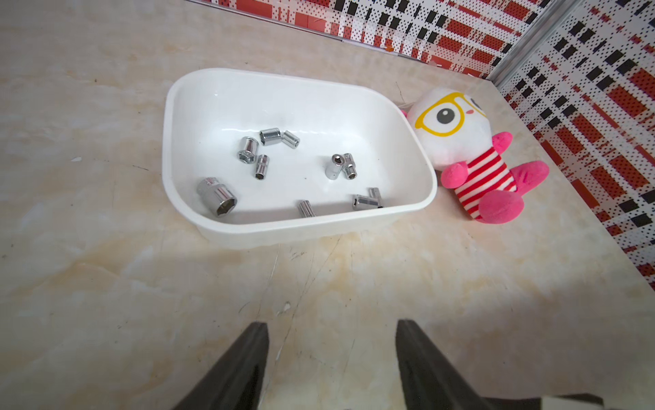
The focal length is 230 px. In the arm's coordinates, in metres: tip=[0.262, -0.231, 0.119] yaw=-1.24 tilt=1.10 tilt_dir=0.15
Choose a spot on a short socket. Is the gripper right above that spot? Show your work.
Short socket: pixel (219, 200)
Going straight down, the gripper lands at: (285, 350)
Error right in the picture ≈ -0.073 m
Error up in the picture ≈ 0.104 m
Picture right, in the arm's axes = (cos(yaw), sin(yaw)) = (cos(-1.24), sin(-1.24)) = (0.325, -0.946)
Picture up, in the arm's axes = (-sin(yaw), cos(yaw)) = (0.946, 0.325)
Move = error right * picture right + error up * picture up = -0.073 * (0.325, -0.946) + 0.104 * (0.946, 0.325) = (0.075, 0.103) m
Target = tip + move = (0.262, -0.231) + (0.075, 0.103) = (0.337, -0.128) m
Length of the move = sqrt(0.075^2 + 0.103^2) = 0.127 m
Lined up (within 0.02 m)? 0.127 >= 0.02, so no
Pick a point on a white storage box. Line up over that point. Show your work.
White storage box: pixel (221, 103)
Going straight down, the gripper lands at: (285, 350)
Error right in the picture ≈ -0.096 m
Error up in the picture ≈ 0.205 m
Picture right, in the arm's axes = (cos(yaw), sin(yaw)) = (cos(-1.24), sin(-1.24)) = (0.325, -0.946)
Picture up, in the arm's axes = (-sin(yaw), cos(yaw)) = (0.946, 0.325)
Move = error right * picture right + error up * picture up = -0.096 * (0.325, -0.946) + 0.205 * (0.946, 0.325) = (0.163, 0.157) m
Target = tip + move = (0.262, -0.231) + (0.163, 0.157) = (0.425, -0.074) m
Length of the move = sqrt(0.163^2 + 0.157^2) = 0.226 m
Lined up already (within 0.02 m)? 0.226 >= 0.02, so no
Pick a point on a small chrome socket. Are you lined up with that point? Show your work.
Small chrome socket: pixel (333, 169)
Going straight down, the gripper lands at: (285, 350)
Error right in the picture ≈ 0.035 m
Error up in the picture ≈ 0.170 m
Picture right, in the arm's axes = (cos(yaw), sin(yaw)) = (cos(-1.24), sin(-1.24)) = (0.325, -0.946)
Picture up, in the arm's axes = (-sin(yaw), cos(yaw)) = (0.946, 0.325)
Move = error right * picture right + error up * picture up = 0.035 * (0.325, -0.946) + 0.170 * (0.946, 0.325) = (0.172, 0.022) m
Target = tip + move = (0.262, -0.231) + (0.172, 0.022) = (0.434, -0.209) m
Length of the move = sqrt(0.172^2 + 0.022^2) = 0.173 m
Lined up (within 0.02 m)? 0.173 >= 0.02, so no
